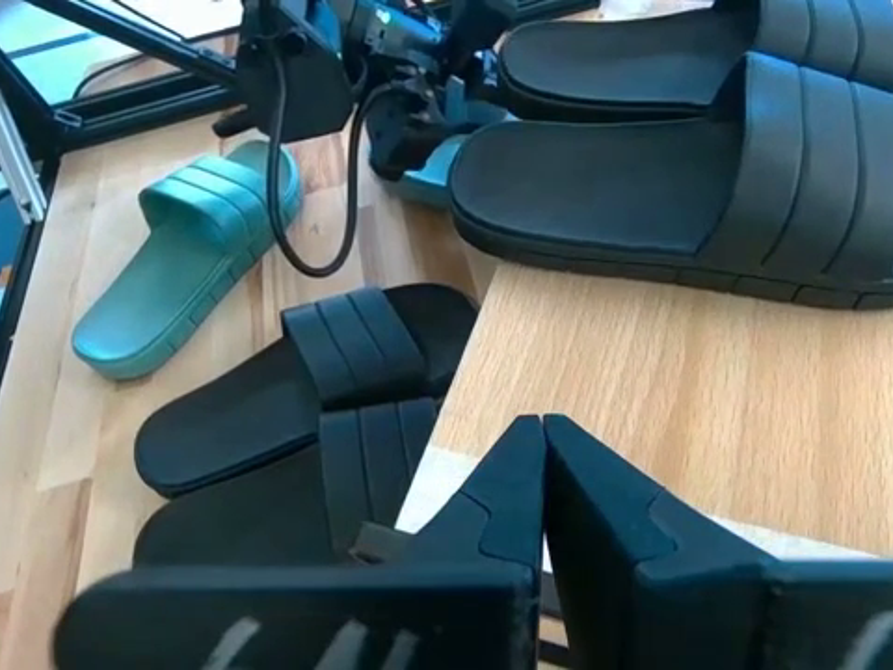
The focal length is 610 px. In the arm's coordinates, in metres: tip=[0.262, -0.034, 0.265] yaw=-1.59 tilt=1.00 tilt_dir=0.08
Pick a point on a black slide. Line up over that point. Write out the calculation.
Black slide: pixel (789, 201)
Spot straight below the gripper: (584, 663)
Offset right in the picture: about 0.093 m
Offset up in the picture: about 0.127 m
Picture right, in the arm's axes = (cos(yaw), sin(yaw)) = (cos(-1.59), sin(-1.59)) = (-0.019, -1.000)
Picture up, in the arm's axes = (-sin(yaw), cos(yaw)) = (1.000, -0.019)
Move = offset right * picture right + offset up * picture up = 0.093 * (-0.019, -1.000) + 0.127 * (1.000, -0.019) = (0.125, -0.095) m
New position = tip + move = (0.262, -0.034) + (0.125, -0.095) = (0.387, -0.129) m
Length of the move = sqrt(0.125^2 + (-0.095)^2) = 0.157 m
Lined up before the move (within 0.02 m)? 0.157 >= 0.02, so no
